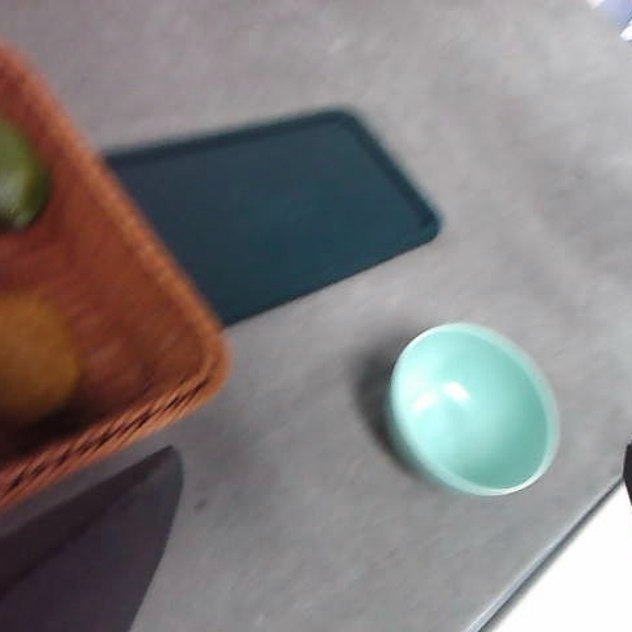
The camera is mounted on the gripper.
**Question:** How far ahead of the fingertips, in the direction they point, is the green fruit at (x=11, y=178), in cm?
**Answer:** I'd say 24.4 cm.

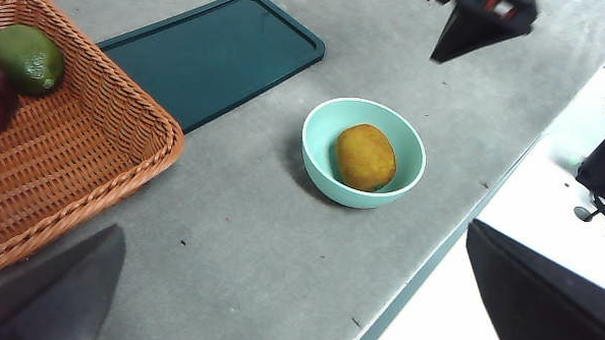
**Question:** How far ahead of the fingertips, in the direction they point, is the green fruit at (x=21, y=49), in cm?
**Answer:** I'd say 31.9 cm.

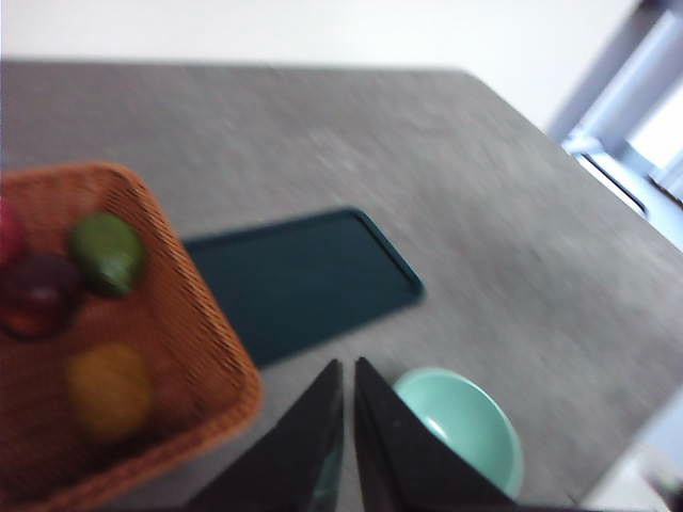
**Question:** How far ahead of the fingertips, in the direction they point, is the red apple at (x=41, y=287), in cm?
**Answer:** I'd say 21.4 cm.

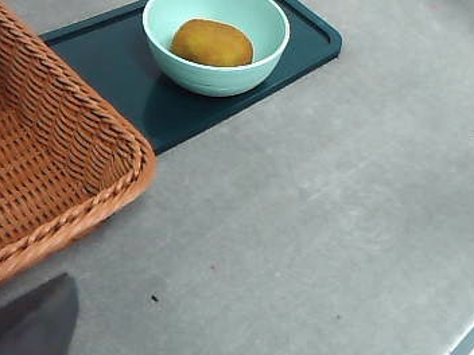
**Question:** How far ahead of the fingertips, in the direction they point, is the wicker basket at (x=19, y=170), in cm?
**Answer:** I'd say 29.5 cm.

